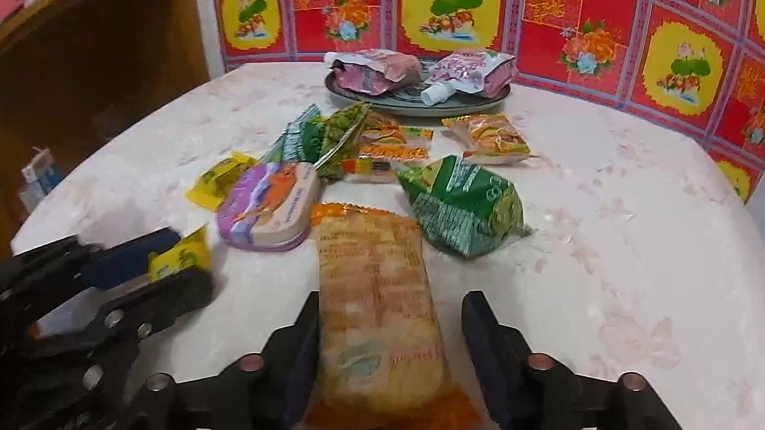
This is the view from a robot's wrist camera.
Q: The green packet at (467, 208): how wide? Reply in plain English.
A: I'd estimate 43 mm.
Q: Along the viewing direction, how far away is the green packet at (467, 208)? Reply in plain English.
A: 129 mm, roughly.
